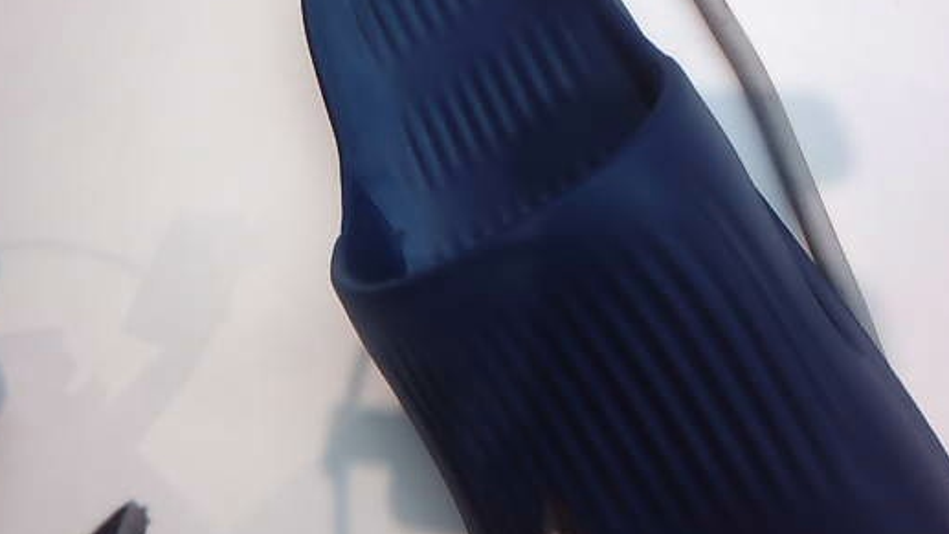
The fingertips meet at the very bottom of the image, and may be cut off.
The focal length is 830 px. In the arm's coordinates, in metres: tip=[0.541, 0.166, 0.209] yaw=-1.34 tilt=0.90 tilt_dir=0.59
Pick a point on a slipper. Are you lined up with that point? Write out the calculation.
Slipper: pixel (641, 388)
Spot straight below the gripper: (569, 475)
Error right in the image ≈ 0.017 m
Error up in the image ≈ 0.017 m
Image right, in the arm's axes = (cos(yaw), sin(yaw)) = (cos(-1.34), sin(-1.34)) = (0.229, -0.973)
Image up, in the arm's axes = (-sin(yaw), cos(yaw)) = (0.973, 0.229)
Move = error right * image right + error up * image up = 0.017 * (0.229, -0.973) + 0.017 * (0.973, 0.229) = (0.020, -0.013) m
Goal = tip + move = (0.541, 0.166) + (0.020, -0.013) = (0.561, 0.153) m
Distance to move = sqrt(0.020^2 + (-0.013)^2) = 0.024 m
Lined up (within 0.02 m)? 0.024 >= 0.02, so no
